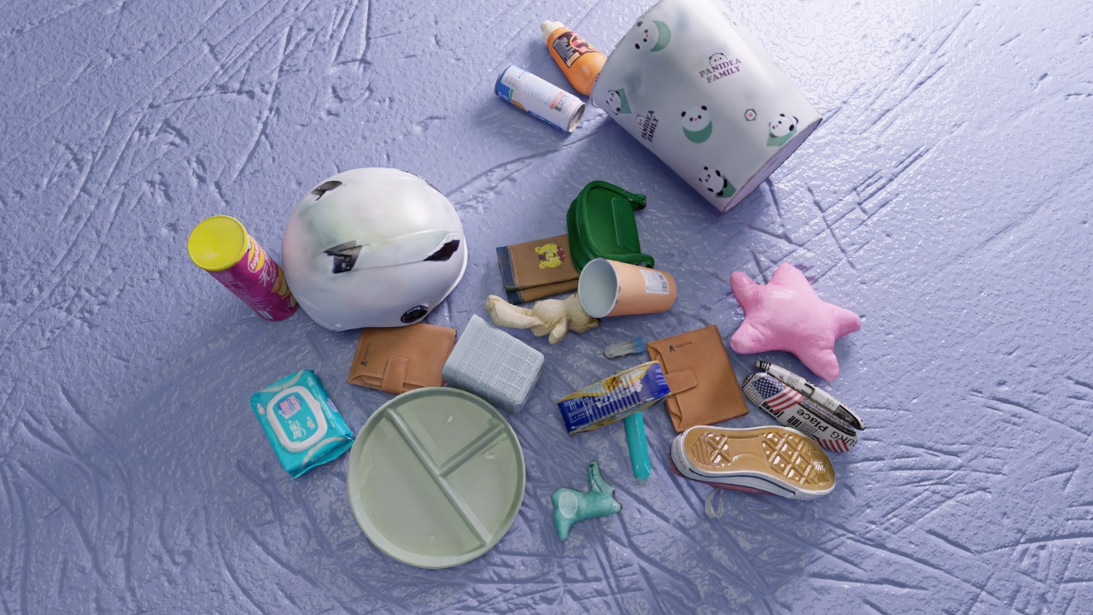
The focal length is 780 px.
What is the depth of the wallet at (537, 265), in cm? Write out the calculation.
Edges: (501, 277), (572, 260)
Physical size ≈ 10.5 cm
Size in the image = √((572 − 501)² + (277 − 260)²) = 73 px
Distance = focal length × physical size / size in the image = 780 × 10.5 / 73 = 112.2 cm
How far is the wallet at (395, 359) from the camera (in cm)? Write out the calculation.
Edges: (353, 358), (447, 358)
Physical size ≈ 13.0 cm
Size in the image = 447 − 353 = 94 px
Distance = focal length × physical size / size in the image = 780 × 13.0 / 94 = 107.9 cm
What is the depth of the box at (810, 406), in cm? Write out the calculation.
Edges: (747, 375), (857, 441)
Physical size ≈ 17.0 cm
Size in the image = √((857 − 747)² + (441 − 375)²) = 128 px
Distance = focal length × physical size / size in the image = 780 × 17.0 / 128 = 103.6 cm
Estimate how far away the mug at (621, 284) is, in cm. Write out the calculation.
Edges: (577, 288), (676, 288)
Physical size ≈ 13.4 cm
Size in the image = 676 − 577 = 99 px
Distance = focal length × physical size / size in the image = 780 × 13.4 / 99 = 105.6 cm
